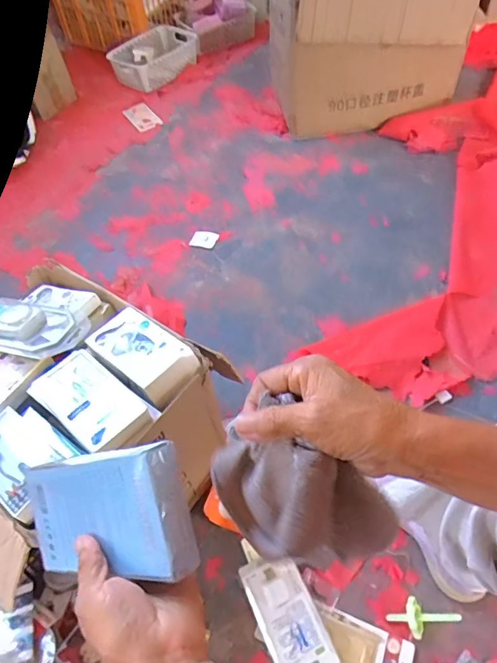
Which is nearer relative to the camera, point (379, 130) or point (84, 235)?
point (84, 235)

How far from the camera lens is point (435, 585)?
2.212 ft

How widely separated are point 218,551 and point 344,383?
20.10 inches

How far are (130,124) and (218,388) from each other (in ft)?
3.37

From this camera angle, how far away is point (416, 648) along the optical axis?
63.6 cm

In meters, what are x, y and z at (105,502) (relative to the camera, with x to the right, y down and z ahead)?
(-0.101, 0.121, 0.331)

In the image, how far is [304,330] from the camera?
3.206 ft

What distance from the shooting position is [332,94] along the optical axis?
125.6 cm

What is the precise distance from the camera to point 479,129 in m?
1.30

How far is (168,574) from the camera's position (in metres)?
0.29

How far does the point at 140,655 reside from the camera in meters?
0.27

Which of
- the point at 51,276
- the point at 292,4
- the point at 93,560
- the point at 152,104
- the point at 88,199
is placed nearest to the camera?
the point at 93,560

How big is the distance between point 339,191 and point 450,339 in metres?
0.50

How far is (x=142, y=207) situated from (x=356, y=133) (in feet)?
2.13

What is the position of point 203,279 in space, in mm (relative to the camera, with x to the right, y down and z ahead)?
(-104, -120, 1071)

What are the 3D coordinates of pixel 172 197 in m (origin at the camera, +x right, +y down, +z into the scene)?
(-0.201, -0.355, 1.238)

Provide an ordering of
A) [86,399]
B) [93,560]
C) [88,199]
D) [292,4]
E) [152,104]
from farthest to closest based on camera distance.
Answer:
1. [152,104]
2. [88,199]
3. [292,4]
4. [86,399]
5. [93,560]

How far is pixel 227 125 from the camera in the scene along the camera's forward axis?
1463 mm

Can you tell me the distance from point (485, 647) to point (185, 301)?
2.579 feet

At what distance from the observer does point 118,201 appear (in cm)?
125.3

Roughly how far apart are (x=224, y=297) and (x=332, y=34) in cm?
74.0

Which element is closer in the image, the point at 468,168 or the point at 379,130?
the point at 468,168

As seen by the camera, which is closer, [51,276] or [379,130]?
[51,276]
